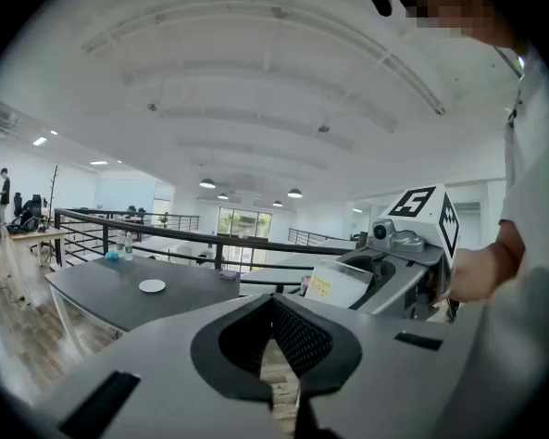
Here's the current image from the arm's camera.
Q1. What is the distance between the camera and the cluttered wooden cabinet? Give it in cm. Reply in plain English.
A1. I can't find the cluttered wooden cabinet in this picture.

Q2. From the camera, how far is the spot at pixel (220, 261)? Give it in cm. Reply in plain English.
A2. From where the picture was taken, the spot at pixel (220, 261) is about 124 centimetres away.

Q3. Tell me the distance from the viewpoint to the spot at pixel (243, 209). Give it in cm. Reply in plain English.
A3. The distance from the camera to the spot at pixel (243, 209) is 768 centimetres.

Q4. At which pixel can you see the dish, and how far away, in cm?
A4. (151, 286), 60 centimetres

